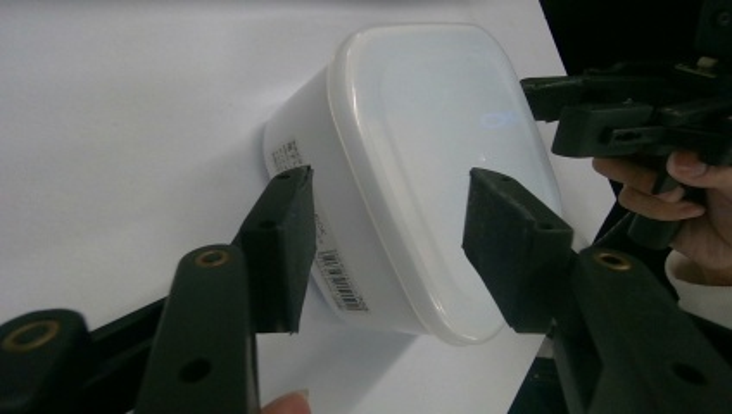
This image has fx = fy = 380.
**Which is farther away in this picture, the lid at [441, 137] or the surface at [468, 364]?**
Of the lid at [441, 137] and the surface at [468, 364], the more remote from the camera is the surface at [468, 364].

